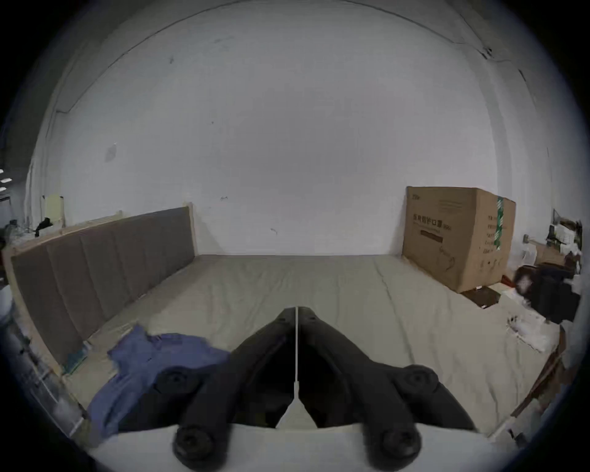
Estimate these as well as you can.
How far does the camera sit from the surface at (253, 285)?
0.747m
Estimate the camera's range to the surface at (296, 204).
1.080m
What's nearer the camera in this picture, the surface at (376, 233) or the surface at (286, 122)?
the surface at (286, 122)
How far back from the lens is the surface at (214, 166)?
1.021m
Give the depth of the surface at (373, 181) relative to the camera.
1.035m
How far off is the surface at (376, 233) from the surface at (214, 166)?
1.182m
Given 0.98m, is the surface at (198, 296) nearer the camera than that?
yes
